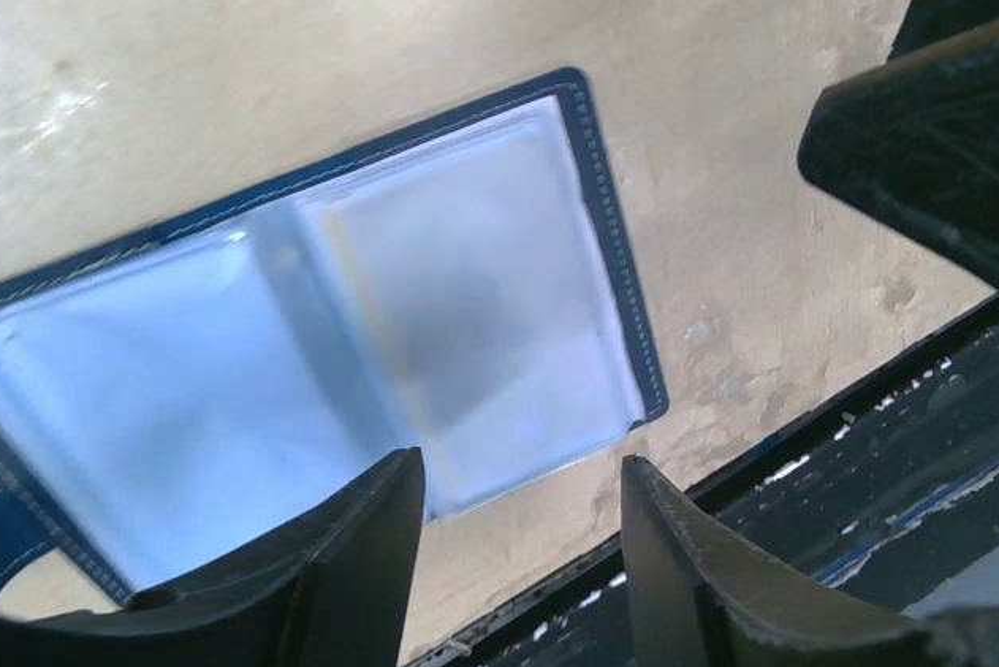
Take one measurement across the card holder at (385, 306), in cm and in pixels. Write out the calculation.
Physical span ≈ 16.2 cm
Edges: (2, 484), (628, 246)
Apparent span = √((628 − 2)² + (484 − 246)²) = 670 px
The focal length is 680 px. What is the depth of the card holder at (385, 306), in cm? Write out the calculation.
Depth = focal length × physical span ÷ apparent span = 680 × 16.2 ÷ 670 = 16.4 cm
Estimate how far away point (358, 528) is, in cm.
9.8
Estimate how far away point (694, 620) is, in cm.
7.5
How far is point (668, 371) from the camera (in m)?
0.210
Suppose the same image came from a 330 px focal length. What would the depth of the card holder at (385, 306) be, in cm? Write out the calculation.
Depth = focal length × physical span ÷ apparent span = 330 × 16.2 ÷ 670 = 8.0 cm
